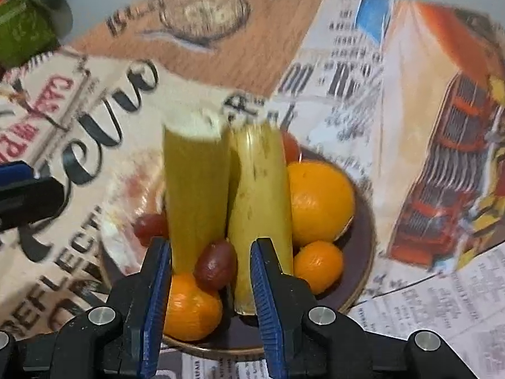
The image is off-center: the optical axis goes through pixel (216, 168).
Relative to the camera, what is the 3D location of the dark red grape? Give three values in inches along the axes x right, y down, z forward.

(0.2, 2.0, 6.9)

